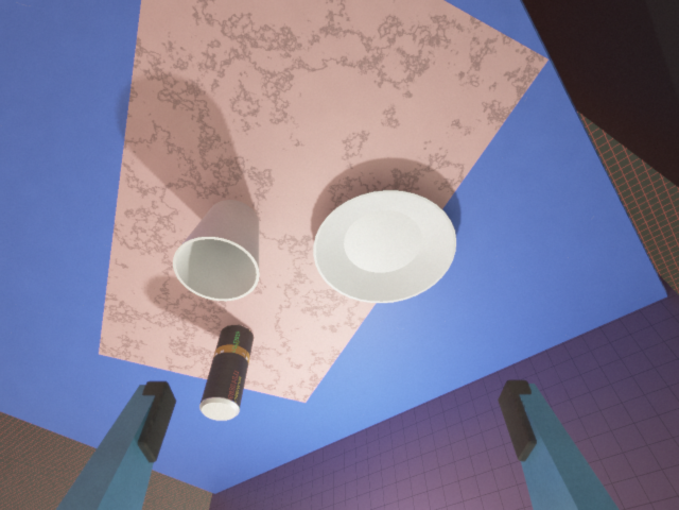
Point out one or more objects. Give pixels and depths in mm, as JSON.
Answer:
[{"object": "plate", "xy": [384, 247], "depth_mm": 536}, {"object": "cup", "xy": [219, 258], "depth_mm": 504}, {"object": "can", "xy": [227, 373], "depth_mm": 561}]

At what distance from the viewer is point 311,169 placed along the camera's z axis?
1.541 feet

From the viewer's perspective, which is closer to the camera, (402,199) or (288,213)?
(402,199)

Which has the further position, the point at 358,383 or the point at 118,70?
the point at 358,383

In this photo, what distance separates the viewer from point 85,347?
669mm

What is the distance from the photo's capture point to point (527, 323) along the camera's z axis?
0.64 m

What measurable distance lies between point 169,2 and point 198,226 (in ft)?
0.69

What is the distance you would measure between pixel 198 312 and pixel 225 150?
0.28 m

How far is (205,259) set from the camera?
49.0cm

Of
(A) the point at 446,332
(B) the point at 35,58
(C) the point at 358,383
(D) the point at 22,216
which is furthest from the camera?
(C) the point at 358,383

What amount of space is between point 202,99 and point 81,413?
70.4cm

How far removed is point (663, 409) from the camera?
526 mm

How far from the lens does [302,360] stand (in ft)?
2.27

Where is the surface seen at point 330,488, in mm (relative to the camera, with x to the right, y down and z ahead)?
(-18, 462, 805)

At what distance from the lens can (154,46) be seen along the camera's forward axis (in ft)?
1.27

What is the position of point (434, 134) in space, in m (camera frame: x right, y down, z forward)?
(0.104, -0.132, 0.444)

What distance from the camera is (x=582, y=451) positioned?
558 millimetres

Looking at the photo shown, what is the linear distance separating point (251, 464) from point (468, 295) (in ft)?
2.19
